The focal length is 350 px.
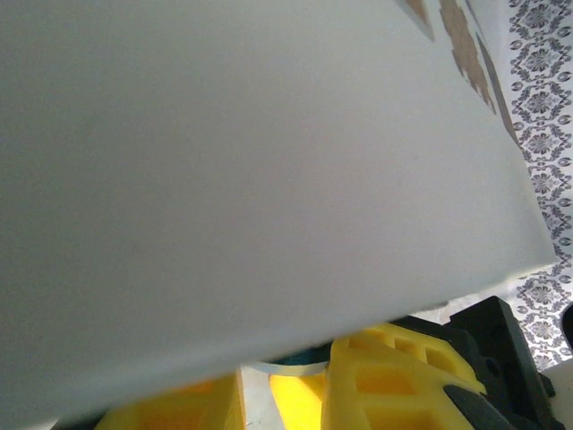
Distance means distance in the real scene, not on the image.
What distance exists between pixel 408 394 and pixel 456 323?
0.105 metres

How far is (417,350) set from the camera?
4.59 inches

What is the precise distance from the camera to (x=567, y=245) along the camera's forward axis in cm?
52.2

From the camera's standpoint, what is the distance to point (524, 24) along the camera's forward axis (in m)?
0.509

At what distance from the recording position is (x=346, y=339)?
3.28 inches

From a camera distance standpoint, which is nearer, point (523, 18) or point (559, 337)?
point (523, 18)

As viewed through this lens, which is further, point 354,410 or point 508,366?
point 508,366

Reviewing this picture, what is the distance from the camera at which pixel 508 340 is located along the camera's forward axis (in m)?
0.133

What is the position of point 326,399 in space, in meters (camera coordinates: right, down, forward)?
(0.008, 0.033, 0.064)

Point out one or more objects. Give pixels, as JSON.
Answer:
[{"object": "padlock", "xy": [300, 362]}]

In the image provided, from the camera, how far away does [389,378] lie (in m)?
0.071

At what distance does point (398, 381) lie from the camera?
6.9cm

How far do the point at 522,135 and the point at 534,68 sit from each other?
96mm

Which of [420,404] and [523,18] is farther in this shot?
[523,18]

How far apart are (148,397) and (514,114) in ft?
2.097

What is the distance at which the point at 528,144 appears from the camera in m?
0.531

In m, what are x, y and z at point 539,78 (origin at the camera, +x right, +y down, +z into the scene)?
(0.378, -0.204, 0.508)

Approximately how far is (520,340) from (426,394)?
103mm
